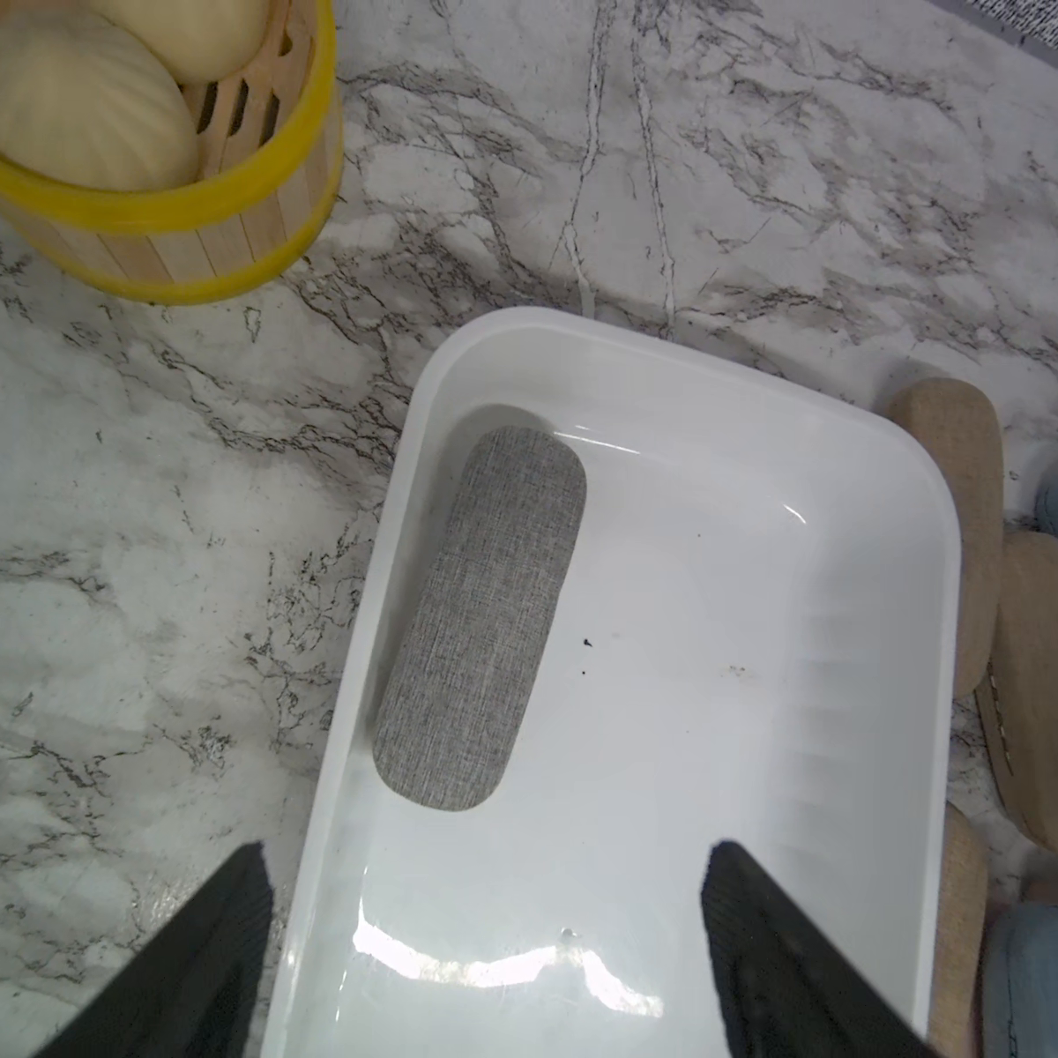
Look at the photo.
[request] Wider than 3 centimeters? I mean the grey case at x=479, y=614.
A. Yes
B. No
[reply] A. Yes
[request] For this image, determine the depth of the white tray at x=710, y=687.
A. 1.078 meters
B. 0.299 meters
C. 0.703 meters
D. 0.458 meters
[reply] B. 0.299 meters
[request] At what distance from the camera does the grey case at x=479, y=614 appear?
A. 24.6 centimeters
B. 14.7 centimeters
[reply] A. 24.6 centimeters
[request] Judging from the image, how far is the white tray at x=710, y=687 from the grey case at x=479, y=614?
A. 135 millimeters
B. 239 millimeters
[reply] A. 135 millimeters
